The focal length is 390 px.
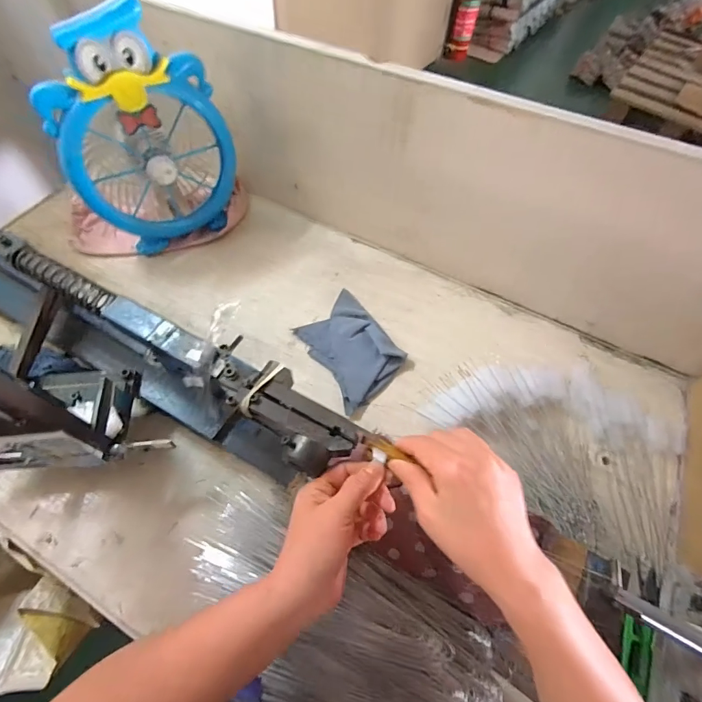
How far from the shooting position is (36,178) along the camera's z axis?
1016 mm

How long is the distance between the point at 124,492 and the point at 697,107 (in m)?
2.918

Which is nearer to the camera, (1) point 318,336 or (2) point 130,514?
(2) point 130,514

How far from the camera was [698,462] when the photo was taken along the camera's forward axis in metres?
0.470

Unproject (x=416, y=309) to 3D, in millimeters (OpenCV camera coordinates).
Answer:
(103, -66, 615)

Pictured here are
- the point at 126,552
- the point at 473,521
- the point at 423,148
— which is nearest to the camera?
the point at 473,521

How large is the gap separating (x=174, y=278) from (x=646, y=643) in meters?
0.744

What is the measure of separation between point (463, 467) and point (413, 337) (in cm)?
33.9

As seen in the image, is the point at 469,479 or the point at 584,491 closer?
the point at 469,479

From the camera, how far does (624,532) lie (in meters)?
0.459

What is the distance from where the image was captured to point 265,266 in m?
0.663

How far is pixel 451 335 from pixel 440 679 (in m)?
0.405

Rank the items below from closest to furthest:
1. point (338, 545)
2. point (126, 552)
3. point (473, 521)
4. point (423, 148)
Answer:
point (473, 521)
point (338, 545)
point (126, 552)
point (423, 148)

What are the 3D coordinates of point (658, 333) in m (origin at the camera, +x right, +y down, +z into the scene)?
(0.426, -0.024, 0.542)

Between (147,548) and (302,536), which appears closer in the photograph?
(302,536)

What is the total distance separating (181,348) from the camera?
38.1cm

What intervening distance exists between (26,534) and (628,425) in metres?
0.743

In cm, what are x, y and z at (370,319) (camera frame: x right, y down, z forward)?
(2.9, -4.7, 58.3)

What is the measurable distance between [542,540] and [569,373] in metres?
0.241

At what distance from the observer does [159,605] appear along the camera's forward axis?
1.337 feet

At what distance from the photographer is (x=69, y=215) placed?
0.679 m

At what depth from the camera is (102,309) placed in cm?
40.9

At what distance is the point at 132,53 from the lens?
1.517 feet
